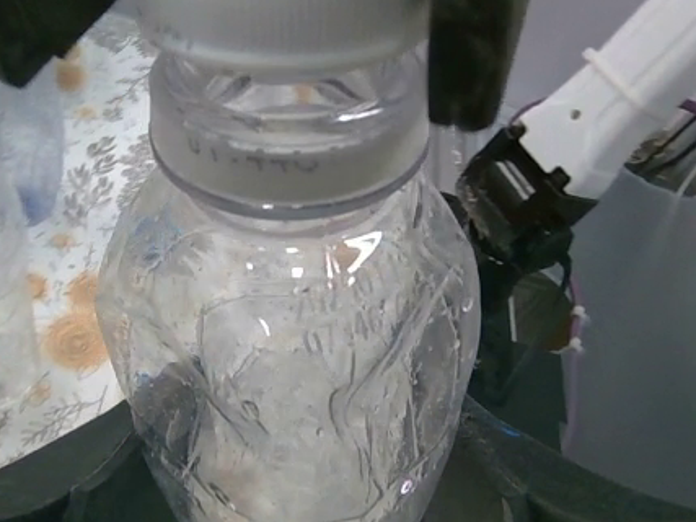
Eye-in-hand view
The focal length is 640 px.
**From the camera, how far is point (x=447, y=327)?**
approx. 85mm

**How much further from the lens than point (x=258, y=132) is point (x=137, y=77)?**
approx. 536mm

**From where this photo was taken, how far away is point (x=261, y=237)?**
approx. 73mm

